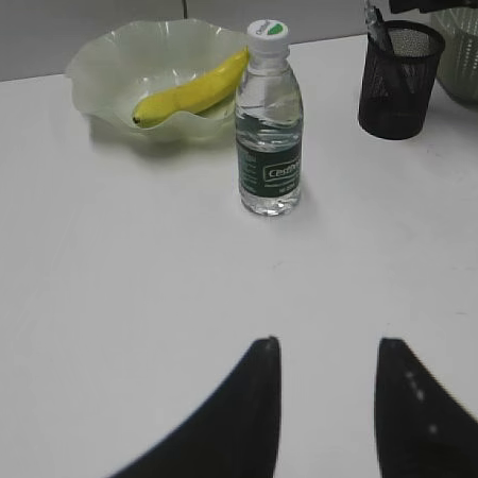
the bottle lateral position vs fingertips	Left by 4 cm.
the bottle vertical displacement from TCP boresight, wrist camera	Up by 3 cm.
